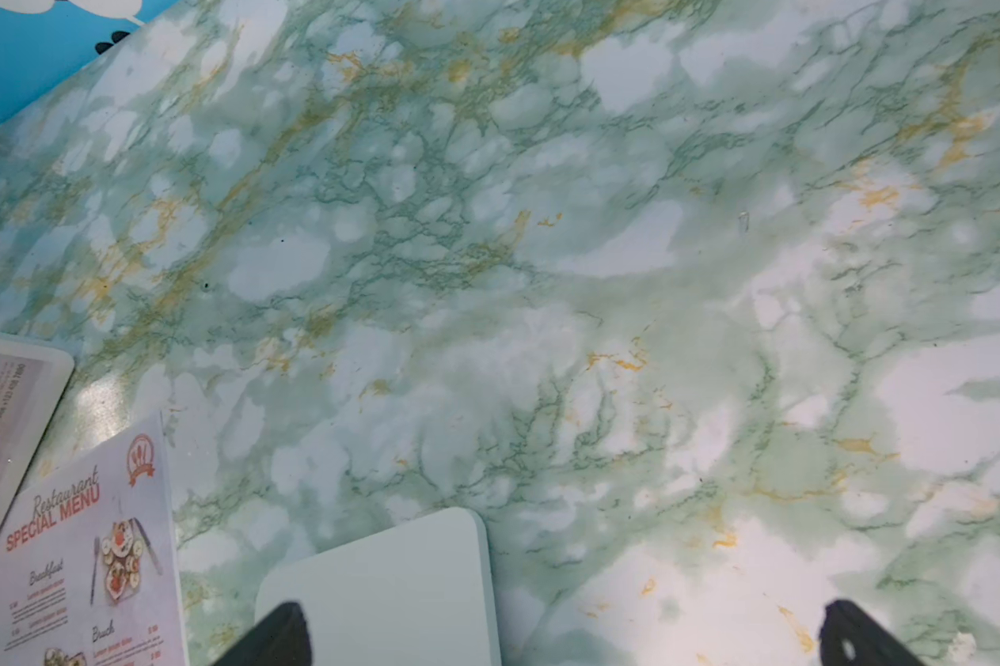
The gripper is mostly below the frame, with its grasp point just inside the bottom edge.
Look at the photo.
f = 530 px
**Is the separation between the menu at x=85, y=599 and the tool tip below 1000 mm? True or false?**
True.

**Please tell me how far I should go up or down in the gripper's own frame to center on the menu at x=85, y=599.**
215 mm down.

